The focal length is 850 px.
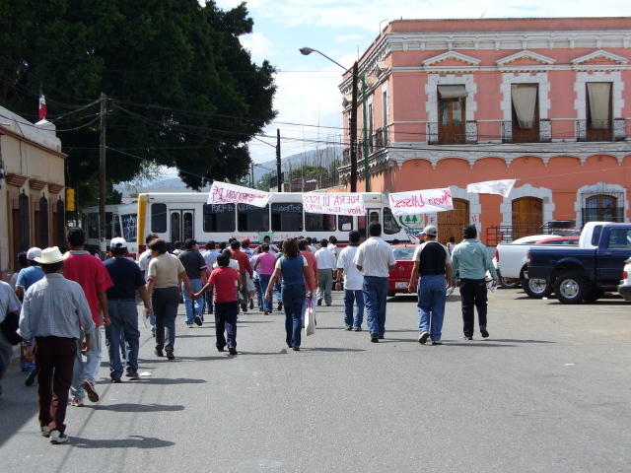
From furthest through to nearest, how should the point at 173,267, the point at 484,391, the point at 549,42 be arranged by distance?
the point at 549,42
the point at 173,267
the point at 484,391

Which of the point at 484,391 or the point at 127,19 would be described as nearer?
the point at 484,391

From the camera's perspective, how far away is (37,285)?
776 cm

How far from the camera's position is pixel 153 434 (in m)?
7.58

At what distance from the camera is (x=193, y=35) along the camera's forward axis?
126ft

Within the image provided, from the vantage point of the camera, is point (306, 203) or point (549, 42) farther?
point (549, 42)

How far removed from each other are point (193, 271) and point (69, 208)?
1479 cm

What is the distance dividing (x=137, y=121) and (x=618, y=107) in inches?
822

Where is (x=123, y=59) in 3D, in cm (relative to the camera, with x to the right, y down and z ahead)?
(-799, -738, 3544)

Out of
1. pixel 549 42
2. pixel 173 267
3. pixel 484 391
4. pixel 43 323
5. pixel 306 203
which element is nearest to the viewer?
pixel 43 323

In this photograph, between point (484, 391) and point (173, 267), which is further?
point (173, 267)

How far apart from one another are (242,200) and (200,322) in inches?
509

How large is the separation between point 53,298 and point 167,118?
30.5 metres

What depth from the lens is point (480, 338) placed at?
14203 millimetres

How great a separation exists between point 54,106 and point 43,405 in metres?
28.5

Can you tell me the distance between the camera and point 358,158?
46656 millimetres

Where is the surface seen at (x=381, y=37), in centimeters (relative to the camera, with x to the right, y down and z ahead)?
(299, -905, 3875)

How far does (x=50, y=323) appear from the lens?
7.55 metres

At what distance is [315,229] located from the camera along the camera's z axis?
109 feet

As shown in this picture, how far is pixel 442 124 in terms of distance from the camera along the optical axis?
1460 inches

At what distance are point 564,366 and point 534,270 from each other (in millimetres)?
10753

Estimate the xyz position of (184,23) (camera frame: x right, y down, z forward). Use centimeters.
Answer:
(-563, -919, 3662)

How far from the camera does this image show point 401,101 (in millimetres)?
36875
